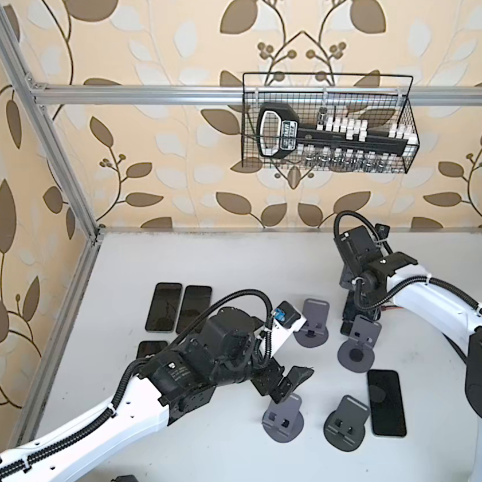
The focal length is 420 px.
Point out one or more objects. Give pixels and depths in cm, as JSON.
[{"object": "black socket tool set", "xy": [281, 133], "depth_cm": 86.2}]
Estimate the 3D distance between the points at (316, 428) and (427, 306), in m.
0.39
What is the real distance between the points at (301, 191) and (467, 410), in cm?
74.6
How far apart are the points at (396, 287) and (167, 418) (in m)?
0.37
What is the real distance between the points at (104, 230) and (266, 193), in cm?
50.7
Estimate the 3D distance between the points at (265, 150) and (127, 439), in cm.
64.0
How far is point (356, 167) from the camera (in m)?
0.91
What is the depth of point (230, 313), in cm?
58.6
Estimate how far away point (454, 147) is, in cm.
105.1
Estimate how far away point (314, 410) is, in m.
0.89
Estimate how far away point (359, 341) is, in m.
0.95
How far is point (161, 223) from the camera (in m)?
1.25
